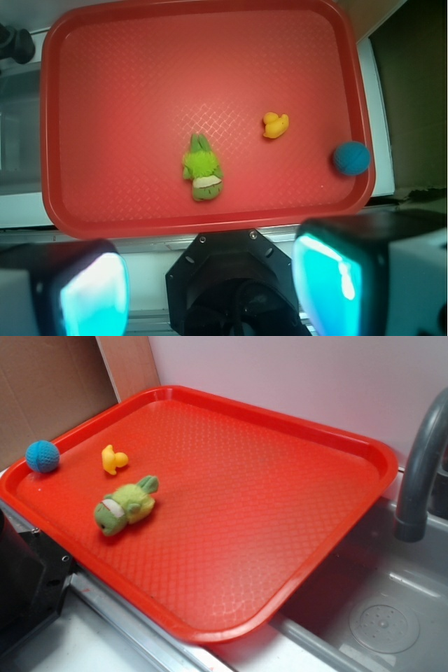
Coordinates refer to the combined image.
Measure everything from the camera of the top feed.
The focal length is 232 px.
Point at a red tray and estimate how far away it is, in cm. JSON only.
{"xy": [211, 70], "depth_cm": 29.9}
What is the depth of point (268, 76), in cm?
30.1
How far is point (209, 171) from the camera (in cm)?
27.0
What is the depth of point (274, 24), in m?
0.305
